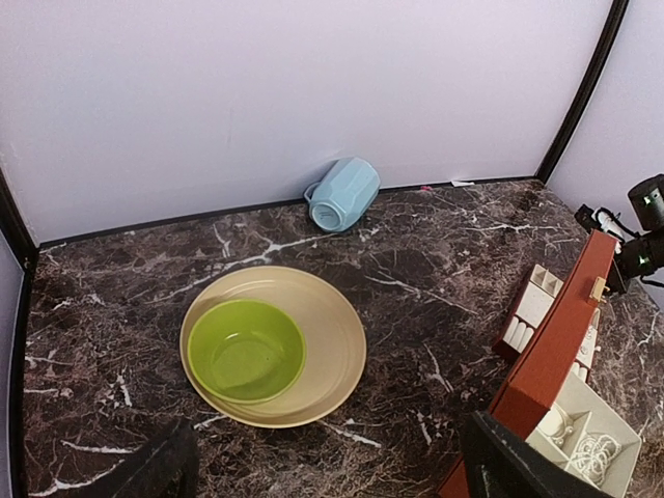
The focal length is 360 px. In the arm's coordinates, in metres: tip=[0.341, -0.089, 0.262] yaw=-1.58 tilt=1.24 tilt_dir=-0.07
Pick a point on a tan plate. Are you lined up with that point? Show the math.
Tan plate: pixel (324, 313)
Spot straight below the gripper: below the picture
Error right in the picture ≈ 0.036 m
Error up in the picture ≈ 0.221 m
Picture right, in the arm's axes = (cos(yaw), sin(yaw)) = (cos(-1.58), sin(-1.58)) = (-0.009, -1.000)
Picture up, in the arm's axes = (-sin(yaw), cos(yaw)) = (1.000, -0.009)
Move = error right × picture right + error up × picture up = 0.036 × (-0.009, -1.000) + 0.221 × (1.000, -0.009) = (0.221, -0.038) m
New position = tip + move = (0.341, -0.089) + (0.221, -0.038) = (0.562, -0.127) m
Length of the move = √(0.221² + (-0.038)²) = 0.224 m
Lined up (within 0.02 m)? 0.224 ≥ 0.02, so no
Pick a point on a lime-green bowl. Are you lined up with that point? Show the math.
Lime-green bowl: pixel (245, 348)
Spot straight below the gripper: below the picture
Error right in the picture ≈ -0.049 m
Error up in the picture ≈ 0.163 m
Picture right, in the arm's axes = (cos(yaw), sin(yaw)) = (cos(-1.58), sin(-1.58)) = (-0.009, -1.000)
Picture up, in the arm's axes = (-sin(yaw), cos(yaw)) = (1.000, -0.009)
Move = error right × picture right + error up × picture up = -0.049 × (-0.009, -1.000) + 0.163 × (1.000, -0.009) = (0.163, 0.048) m
New position = tip + move = (0.341, -0.089) + (0.163, 0.048) = (0.504, -0.041) m
Length of the move = √(0.163² + 0.048²) = 0.170 m
Lined up (within 0.02 m)? 0.170 ≥ 0.02, so no
